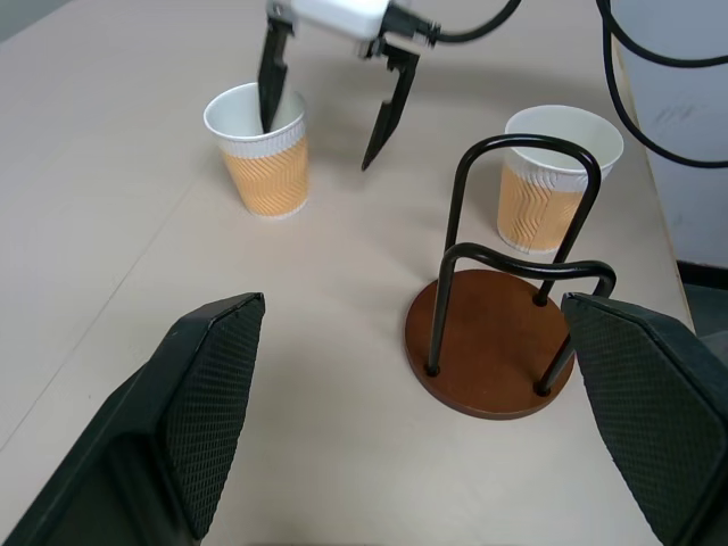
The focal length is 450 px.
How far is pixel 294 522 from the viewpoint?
229 mm

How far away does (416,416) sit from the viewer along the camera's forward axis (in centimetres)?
26.1

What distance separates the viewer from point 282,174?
1.082 ft

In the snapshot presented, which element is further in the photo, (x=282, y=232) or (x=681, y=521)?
(x=282, y=232)

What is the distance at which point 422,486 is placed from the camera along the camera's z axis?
23.8cm

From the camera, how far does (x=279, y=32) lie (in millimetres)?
282

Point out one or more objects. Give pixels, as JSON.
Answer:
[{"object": "wire cup holder", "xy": [499, 317]}]

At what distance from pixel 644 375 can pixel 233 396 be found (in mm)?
72

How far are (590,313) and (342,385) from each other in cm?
20.1

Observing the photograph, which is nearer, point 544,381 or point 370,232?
point 544,381

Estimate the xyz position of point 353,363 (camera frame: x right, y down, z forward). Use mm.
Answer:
(-8, 55, 284)

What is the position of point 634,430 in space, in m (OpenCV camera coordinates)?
(0.046, 0.027, 0.077)

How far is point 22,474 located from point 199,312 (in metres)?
0.258

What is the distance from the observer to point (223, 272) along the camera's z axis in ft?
1.100

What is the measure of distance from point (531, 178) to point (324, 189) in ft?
0.571

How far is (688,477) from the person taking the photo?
6.4 cm

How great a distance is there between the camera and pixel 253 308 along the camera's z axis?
9.6 cm

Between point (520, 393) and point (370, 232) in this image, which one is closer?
point (520, 393)
